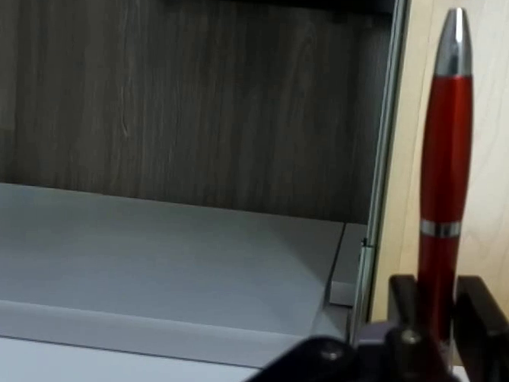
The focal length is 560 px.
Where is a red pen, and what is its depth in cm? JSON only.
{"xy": [445, 169], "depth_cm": 14.3}
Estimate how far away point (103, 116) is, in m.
1.109
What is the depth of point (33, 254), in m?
0.438
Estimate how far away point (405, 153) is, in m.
0.348
